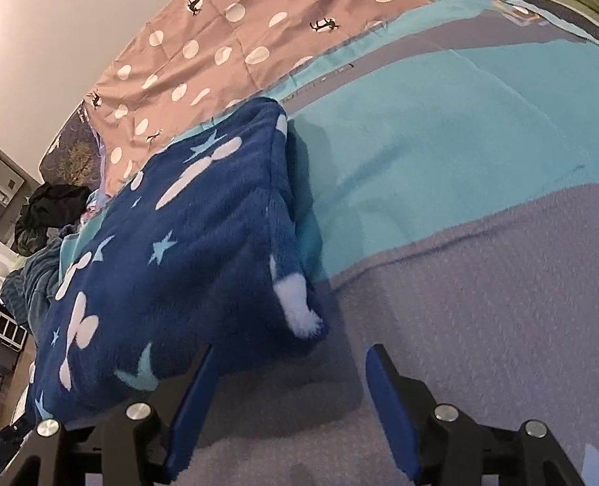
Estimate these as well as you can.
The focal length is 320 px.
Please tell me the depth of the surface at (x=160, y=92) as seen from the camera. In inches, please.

38.4 in

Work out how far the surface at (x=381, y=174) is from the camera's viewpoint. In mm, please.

210 mm

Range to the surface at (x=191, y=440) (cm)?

7.3 cm

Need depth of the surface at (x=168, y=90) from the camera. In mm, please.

961 mm

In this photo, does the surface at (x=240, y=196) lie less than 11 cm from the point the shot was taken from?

No

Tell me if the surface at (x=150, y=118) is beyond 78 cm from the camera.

Yes

